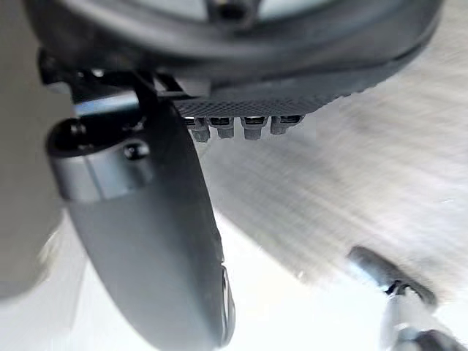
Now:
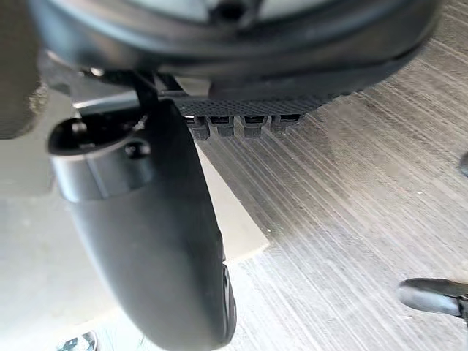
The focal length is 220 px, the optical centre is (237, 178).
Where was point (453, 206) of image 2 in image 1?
out of view
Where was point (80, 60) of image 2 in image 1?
on the gripper
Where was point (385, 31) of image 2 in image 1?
on the gripper
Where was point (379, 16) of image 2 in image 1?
on the gripper
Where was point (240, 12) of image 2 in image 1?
on the gripper
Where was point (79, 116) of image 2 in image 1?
on the gripper
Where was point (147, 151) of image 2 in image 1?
on the gripper
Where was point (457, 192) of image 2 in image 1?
out of view
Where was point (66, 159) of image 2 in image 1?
on the gripper
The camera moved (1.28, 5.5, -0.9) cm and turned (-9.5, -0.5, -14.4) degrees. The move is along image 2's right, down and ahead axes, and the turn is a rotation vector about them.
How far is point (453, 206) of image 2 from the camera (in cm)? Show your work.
In image 1: out of view, so can't triangulate
Depth ≈ 48.4 cm
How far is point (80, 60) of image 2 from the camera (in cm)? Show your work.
In image 1: it moves with the camera, so can't triangulate
Depth ≈ 4.7 cm
